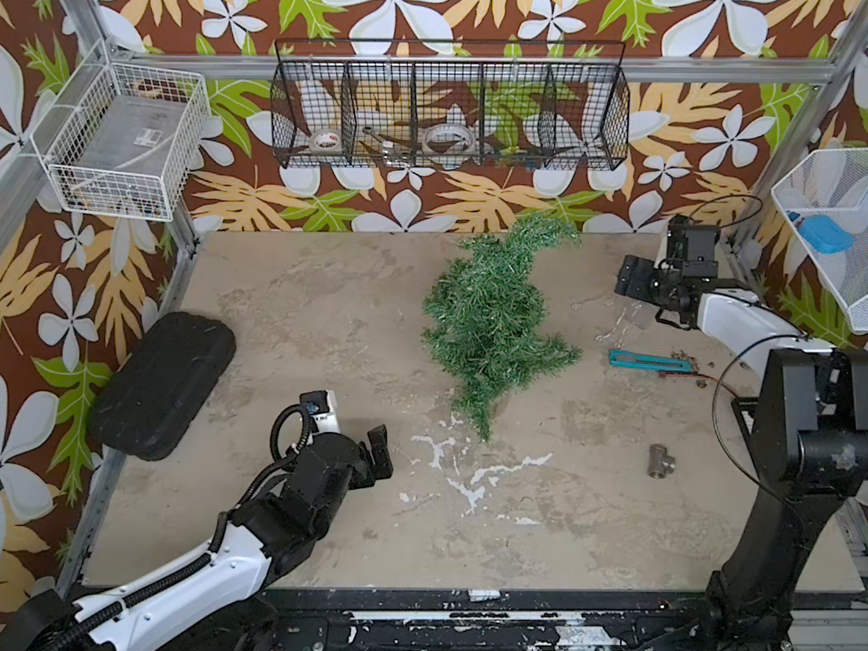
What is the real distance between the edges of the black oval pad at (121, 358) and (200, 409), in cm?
16.5
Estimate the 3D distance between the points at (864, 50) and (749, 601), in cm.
85.3
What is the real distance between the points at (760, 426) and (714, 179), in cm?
73.5
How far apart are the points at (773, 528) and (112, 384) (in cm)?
94.5
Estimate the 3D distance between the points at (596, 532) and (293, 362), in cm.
58.3
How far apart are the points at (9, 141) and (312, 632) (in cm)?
75.7
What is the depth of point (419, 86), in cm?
96.5
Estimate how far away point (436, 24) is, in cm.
90.6
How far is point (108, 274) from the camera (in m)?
0.98
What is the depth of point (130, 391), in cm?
92.9
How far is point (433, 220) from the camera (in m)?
1.25
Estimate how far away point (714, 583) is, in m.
0.69
